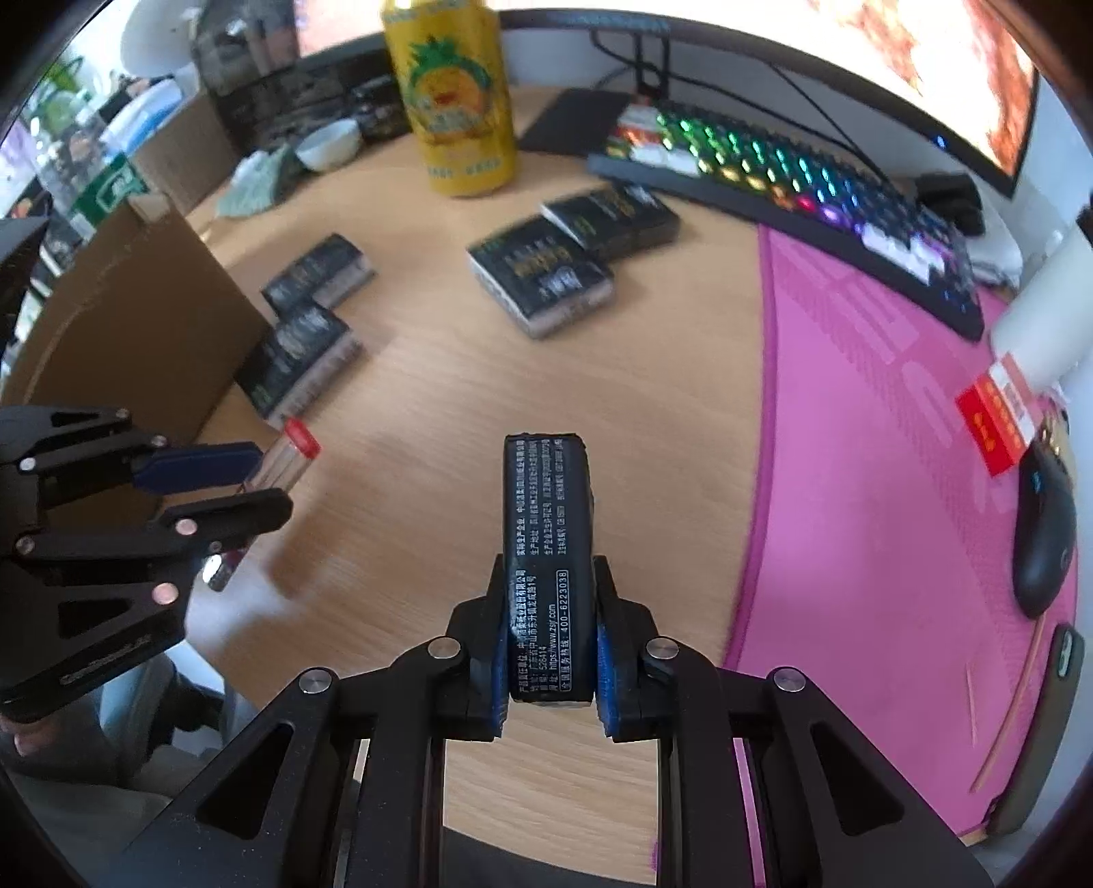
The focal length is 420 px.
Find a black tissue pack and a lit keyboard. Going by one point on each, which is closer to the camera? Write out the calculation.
Black tissue pack: pixel (546, 567), depth ≈ 9.6 cm
Lit keyboard: pixel (786, 185), depth ≈ 19.3 cm
Comparison: 9.6 < 19.3
Closer: black tissue pack
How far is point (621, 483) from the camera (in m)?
0.169
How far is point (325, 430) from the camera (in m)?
0.193
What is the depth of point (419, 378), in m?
0.199
